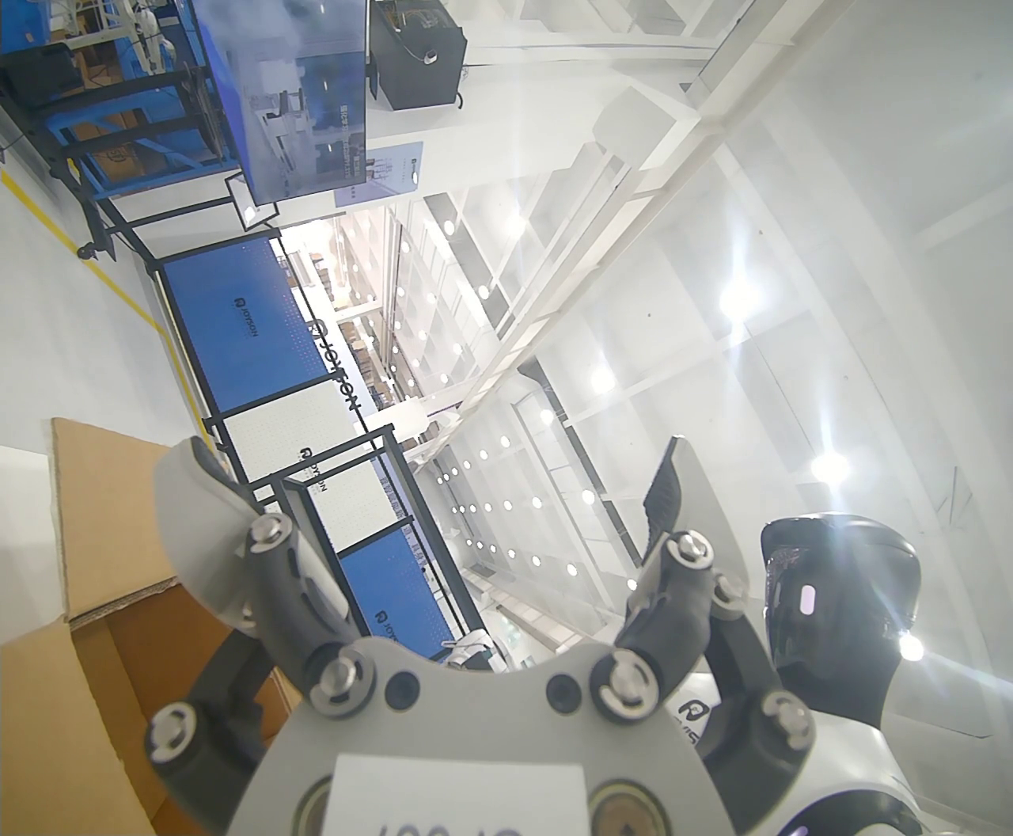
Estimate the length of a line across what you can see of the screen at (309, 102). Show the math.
Physical size: about 81.4 cm
Endpoints: (222, 102), (364, 102)
Size in pixels = 364 - 222 = 142 px
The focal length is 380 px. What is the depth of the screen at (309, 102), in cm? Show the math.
Distance from the camera = focal length * physical size / size in pixels = 380 * 81.4 / 142 = 217.8 cm
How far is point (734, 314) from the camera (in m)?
4.42
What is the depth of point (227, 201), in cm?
267.9
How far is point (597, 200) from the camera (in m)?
4.88
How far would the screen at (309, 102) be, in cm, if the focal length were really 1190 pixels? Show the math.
Distance from the camera = focal length * physical size / size in pixels = 1190 * 81.4 / 142 = 682.2 cm
